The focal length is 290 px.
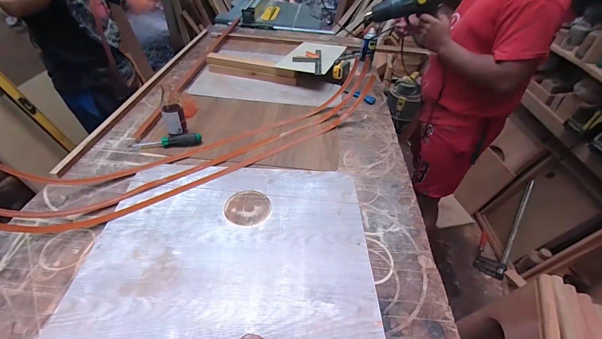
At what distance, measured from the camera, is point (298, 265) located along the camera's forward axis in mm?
618

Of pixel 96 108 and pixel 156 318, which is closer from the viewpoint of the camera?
pixel 156 318

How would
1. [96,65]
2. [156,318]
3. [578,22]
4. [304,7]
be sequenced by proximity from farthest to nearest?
[304,7] > [578,22] > [96,65] > [156,318]

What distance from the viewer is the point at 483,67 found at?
88.1cm

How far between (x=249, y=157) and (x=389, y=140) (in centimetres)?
47.3

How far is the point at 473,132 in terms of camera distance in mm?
1032

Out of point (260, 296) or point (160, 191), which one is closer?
point (260, 296)

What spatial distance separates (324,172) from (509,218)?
4.602ft

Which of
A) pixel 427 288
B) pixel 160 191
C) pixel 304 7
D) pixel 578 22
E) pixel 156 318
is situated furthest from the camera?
pixel 304 7

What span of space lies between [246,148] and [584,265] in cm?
174.7

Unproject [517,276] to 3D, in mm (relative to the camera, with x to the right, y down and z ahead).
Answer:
(1094, 541, 1460)

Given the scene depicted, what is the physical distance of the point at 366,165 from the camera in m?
0.883

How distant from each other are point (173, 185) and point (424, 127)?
0.968 meters

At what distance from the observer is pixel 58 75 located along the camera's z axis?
45.48 inches

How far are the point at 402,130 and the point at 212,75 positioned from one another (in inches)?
64.46

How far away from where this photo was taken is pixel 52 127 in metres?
1.561

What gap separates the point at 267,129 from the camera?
985 mm

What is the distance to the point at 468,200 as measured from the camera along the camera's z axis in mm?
1852

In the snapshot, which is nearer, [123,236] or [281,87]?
[123,236]

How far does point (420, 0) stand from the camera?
0.930 meters

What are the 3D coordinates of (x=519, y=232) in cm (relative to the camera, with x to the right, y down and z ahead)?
(118.7, 34.1, 156.9)

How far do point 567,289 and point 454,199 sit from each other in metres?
0.996

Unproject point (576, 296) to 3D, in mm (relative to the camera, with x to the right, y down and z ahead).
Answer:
(865, 399, 905)
